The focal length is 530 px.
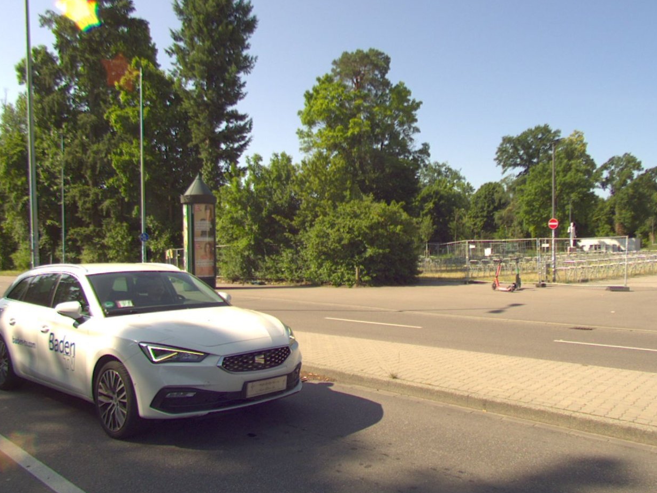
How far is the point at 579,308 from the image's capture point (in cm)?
1545

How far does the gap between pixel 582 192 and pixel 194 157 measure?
54214mm

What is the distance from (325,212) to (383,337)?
16545 mm

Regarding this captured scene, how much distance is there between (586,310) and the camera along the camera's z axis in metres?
14.9

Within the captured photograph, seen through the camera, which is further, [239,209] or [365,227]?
[239,209]

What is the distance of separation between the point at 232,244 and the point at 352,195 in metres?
9.75

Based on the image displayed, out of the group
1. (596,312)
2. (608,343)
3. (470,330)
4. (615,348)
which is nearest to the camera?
(615,348)

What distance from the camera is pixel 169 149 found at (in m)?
40.6

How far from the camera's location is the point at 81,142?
43.1 metres

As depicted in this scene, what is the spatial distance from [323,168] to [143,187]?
1476 cm

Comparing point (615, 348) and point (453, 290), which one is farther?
point (453, 290)

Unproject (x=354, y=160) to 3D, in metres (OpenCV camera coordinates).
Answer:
(2.59, -8.20, 52.38)

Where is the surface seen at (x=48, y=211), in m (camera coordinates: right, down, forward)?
(-25.19, -3.06, 48.60)

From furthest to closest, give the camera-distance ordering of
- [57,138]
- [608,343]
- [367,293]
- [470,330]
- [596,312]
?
[57,138] → [367,293] → [596,312] → [470,330] → [608,343]

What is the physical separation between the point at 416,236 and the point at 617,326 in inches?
545

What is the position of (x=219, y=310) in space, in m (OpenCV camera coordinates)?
(-1.11, 0.63, 5.46)

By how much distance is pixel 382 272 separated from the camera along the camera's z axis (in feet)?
82.5

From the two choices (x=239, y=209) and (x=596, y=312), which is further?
(x=239, y=209)

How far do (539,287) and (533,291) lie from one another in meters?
1.48

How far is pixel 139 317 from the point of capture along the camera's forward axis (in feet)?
15.8

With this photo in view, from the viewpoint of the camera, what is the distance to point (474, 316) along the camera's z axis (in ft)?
48.2

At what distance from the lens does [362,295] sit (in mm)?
21166

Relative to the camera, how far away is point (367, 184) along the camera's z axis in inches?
1994
